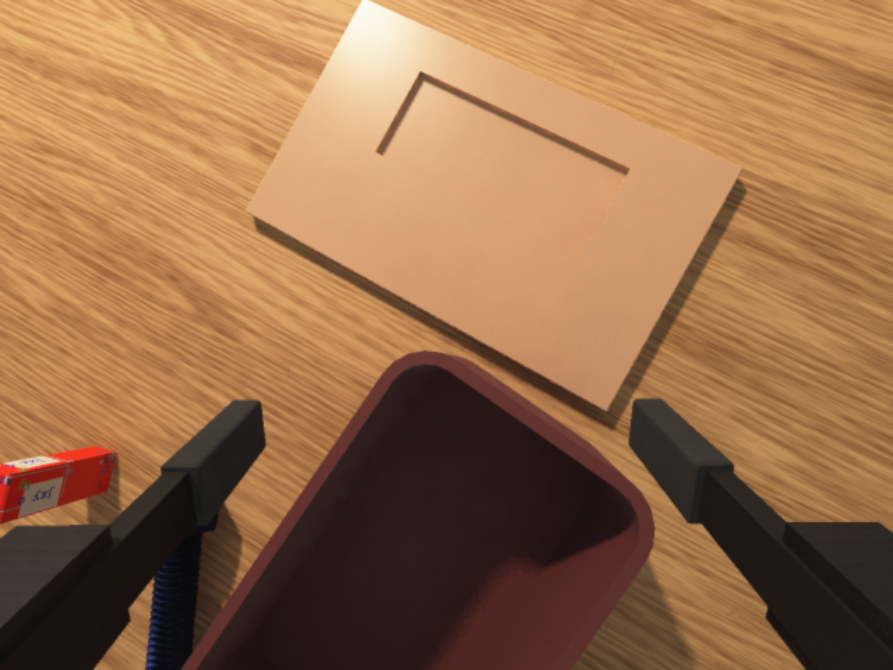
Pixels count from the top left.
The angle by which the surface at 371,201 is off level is 0 degrees.
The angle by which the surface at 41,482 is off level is 90 degrees.
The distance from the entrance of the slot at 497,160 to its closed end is 0.4 cm.
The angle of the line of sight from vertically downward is 9 degrees.
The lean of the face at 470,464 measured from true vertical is 90 degrees.
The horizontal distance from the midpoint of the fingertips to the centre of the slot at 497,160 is 11.8 cm.
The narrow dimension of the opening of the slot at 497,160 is 4.7 cm.
